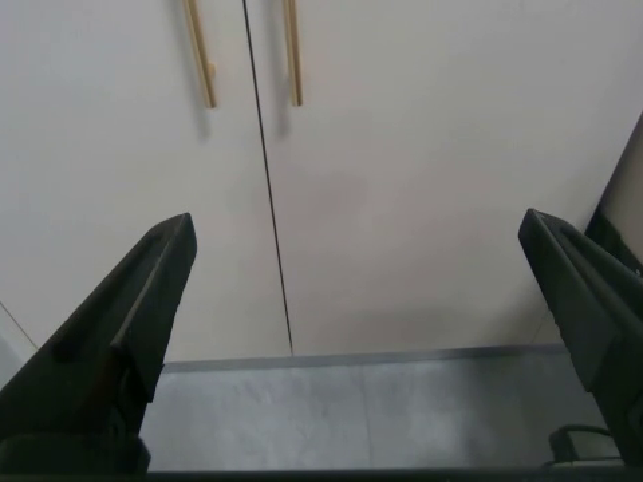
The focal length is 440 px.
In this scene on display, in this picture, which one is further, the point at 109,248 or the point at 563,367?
the point at 563,367

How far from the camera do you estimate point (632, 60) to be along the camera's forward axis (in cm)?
42.2

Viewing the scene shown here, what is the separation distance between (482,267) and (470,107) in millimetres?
244

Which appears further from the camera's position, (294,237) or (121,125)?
(294,237)

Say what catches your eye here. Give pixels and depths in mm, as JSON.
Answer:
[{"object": "cabinet doors", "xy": [259, 177], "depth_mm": 482}]

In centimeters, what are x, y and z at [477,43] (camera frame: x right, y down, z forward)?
(14.3, -18.1, 40.0)

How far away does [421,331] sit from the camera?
27.28 inches

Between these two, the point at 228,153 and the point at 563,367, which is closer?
the point at 228,153

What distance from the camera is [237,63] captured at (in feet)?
1.31

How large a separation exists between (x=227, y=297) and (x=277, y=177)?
21.3 centimetres

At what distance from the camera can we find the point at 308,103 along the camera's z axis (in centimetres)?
43.0

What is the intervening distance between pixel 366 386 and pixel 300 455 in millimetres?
168

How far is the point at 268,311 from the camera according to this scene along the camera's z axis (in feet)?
2.09

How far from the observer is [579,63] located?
42.0 centimetres

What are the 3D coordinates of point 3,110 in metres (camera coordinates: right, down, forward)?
(-0.297, -0.122, 0.412)

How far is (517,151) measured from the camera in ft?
1.58

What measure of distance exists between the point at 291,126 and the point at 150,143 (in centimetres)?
14.3

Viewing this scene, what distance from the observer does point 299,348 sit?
2.322ft
